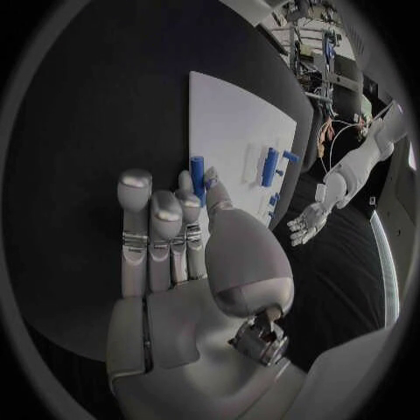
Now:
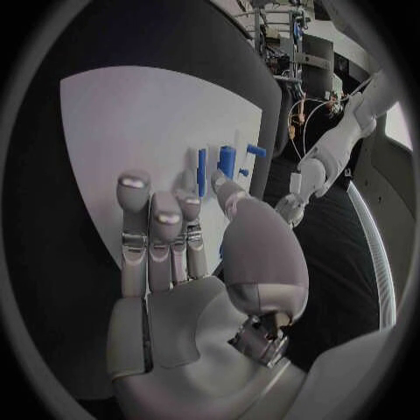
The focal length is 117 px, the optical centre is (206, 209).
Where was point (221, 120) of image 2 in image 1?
[269, 126]
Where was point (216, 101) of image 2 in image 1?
[267, 112]
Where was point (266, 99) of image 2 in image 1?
[299, 113]
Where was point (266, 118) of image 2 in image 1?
[299, 130]
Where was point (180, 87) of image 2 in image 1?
[251, 98]
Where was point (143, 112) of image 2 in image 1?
[232, 107]
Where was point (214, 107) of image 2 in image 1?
[266, 115]
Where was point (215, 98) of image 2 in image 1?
[267, 109]
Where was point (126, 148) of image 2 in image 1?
[221, 124]
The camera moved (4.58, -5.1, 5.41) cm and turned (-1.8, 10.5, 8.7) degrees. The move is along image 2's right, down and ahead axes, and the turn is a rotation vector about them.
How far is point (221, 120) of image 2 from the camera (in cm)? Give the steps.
Match in image 1: (269, 126)
Lens distortion: too large to triangulate
Estimated depth ~ 15.5 cm
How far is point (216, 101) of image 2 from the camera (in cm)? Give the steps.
Match in image 1: (267, 112)
Lens distortion: too large to triangulate
Estimated depth ~ 13.4 cm
